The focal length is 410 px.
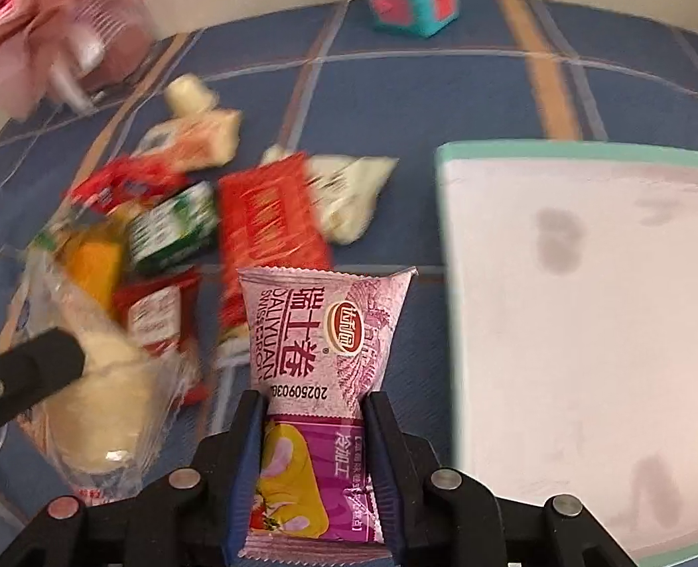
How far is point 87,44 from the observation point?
299mm

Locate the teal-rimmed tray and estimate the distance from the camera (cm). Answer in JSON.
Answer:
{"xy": [628, 331], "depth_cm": 18.4}

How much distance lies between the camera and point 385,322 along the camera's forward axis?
12.8 cm

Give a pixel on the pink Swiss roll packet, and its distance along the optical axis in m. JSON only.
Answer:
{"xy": [322, 345], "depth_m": 0.121}

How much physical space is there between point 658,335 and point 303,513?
8.06 inches

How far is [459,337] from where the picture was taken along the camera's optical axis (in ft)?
0.575

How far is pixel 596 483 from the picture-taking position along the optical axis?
0.503ft

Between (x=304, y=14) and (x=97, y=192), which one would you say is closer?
(x=97, y=192)

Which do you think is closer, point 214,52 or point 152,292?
point 152,292

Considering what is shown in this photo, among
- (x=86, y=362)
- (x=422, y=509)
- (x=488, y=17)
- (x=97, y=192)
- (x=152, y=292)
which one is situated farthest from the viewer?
(x=488, y=17)

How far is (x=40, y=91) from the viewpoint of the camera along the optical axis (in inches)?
12.80

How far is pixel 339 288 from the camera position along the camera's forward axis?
133 millimetres

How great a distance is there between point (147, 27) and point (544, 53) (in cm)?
48.8

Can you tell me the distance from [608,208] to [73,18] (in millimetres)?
503

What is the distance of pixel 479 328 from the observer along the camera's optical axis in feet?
0.664

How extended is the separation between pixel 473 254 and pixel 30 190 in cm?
46.7

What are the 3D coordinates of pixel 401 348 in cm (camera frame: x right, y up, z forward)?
(2.7, -3.3, 20.7)

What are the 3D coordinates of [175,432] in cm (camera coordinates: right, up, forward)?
(-9.5, -8.3, 20.2)

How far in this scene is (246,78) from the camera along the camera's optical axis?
0.356m
